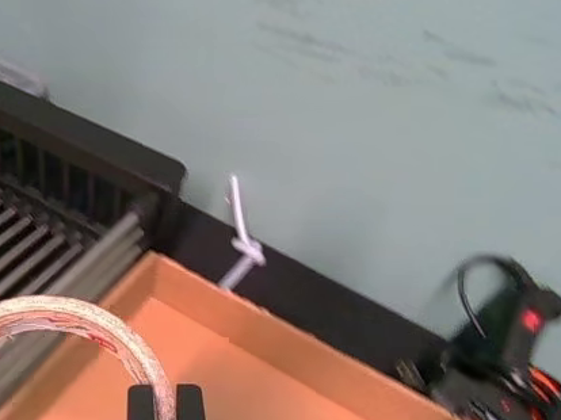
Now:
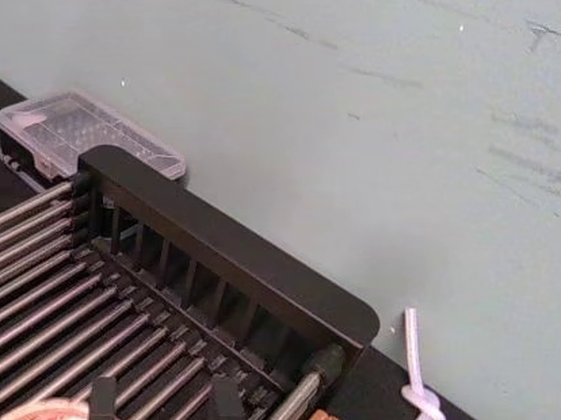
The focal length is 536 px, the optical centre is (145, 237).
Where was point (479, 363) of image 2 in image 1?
[288, 211]
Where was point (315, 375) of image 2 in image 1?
[134, 215]
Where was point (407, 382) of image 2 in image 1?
[235, 235]
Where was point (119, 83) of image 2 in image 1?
out of view
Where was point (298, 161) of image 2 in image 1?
[130, 65]
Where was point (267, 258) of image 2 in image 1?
[98, 136]
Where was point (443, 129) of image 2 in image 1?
[225, 14]
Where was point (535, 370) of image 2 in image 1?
[324, 205]
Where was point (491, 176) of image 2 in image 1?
[263, 48]
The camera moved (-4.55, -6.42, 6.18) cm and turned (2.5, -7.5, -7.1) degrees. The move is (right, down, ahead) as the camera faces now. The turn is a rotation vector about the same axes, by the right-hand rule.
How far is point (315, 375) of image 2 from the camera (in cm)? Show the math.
Same point in image 1: (134, 215)
Lens distortion: small
Corrected for the turn = (134, 215) rotated by (-2.5, 7.5, 7.1) degrees = (206, 241)
Shift in y = 241 - 375 = -134 px
Pixels from centre = 241 - 237 = 4 px
Depth = (focal length * move down - pixels from centre * move ahead) / shift = (536 * (-6.42) - 4 * 6.18) / (-134) = (-3441.12 - 24.72) / (-134) = -3465.84 / (-134) = 25.9 cm
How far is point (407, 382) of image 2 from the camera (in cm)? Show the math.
Same point in image 1: (235, 235)
Lens distortion: small
Corrected for the turn = (235, 235) rotated by (-2.5, 7.5, 7.1) degrees = (307, 275)
Shift in y = 275 - 382 = -107 px
Pixels from centre = 275 - 237 = 38 px
Depth = (focal length * move down - pixels from centre * move ahead) / shift = (536 * (-6.42) - 38 * 6.18) / (-107) = (-3441.12 - 234.84) / (-107) = -3675.96 / (-107) = 34.4 cm
